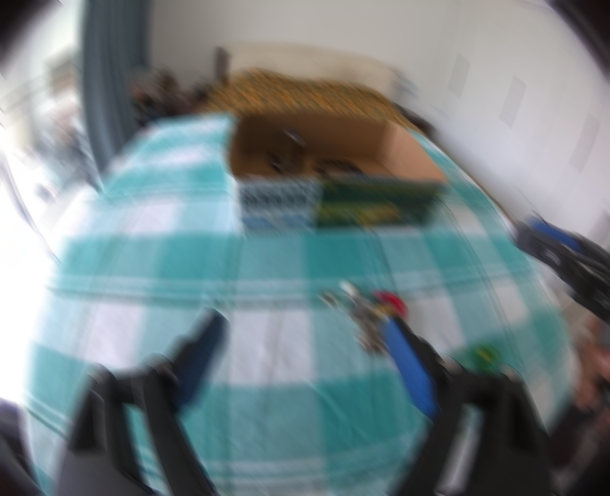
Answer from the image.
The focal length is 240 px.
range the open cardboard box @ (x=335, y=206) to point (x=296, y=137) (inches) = 5.6
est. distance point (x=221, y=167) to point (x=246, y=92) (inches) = 65.6
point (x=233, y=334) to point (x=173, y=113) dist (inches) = 94.2
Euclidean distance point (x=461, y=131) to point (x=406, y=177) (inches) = 91.5
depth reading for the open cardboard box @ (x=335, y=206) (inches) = 10.5
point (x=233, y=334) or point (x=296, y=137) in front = point (x=233, y=334)
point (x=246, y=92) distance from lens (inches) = 60.9
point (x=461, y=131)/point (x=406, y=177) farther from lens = point (x=461, y=131)
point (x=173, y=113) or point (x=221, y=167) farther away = point (x=173, y=113)
